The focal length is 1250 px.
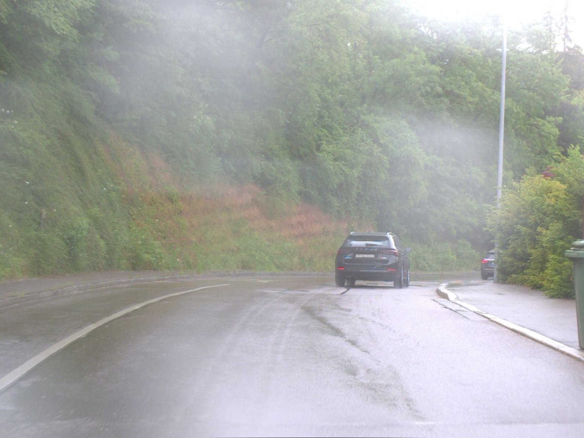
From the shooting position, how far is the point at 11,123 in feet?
100

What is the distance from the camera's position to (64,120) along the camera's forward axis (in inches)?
1336

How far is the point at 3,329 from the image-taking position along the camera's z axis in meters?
14.5

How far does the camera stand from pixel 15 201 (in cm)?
2659

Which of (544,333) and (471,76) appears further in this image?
(471,76)

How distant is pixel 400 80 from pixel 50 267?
46.3 meters

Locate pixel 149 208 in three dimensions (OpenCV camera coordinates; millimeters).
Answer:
(-4421, -326, 38912)

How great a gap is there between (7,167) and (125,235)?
7947 mm

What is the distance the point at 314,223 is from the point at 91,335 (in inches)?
1767

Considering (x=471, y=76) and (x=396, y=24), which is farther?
(x=471, y=76)

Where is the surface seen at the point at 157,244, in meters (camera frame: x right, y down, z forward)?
(-4.01, 0.74, 37.35)

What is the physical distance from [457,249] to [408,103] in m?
9.84

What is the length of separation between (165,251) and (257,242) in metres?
11.9

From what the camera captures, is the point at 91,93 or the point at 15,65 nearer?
the point at 15,65

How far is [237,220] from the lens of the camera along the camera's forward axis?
48322mm

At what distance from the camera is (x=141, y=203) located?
38.3 m

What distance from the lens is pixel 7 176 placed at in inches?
1045

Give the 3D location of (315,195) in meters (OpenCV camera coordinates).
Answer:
(1.13, -1.10, 59.79)

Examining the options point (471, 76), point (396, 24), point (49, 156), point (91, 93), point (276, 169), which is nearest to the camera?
point (49, 156)

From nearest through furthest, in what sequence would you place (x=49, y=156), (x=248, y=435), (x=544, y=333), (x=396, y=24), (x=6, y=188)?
(x=248, y=435), (x=544, y=333), (x=6, y=188), (x=49, y=156), (x=396, y=24)

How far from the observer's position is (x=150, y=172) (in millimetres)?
40969

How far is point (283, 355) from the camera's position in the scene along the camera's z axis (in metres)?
12.0

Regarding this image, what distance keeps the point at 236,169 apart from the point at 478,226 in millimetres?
30737
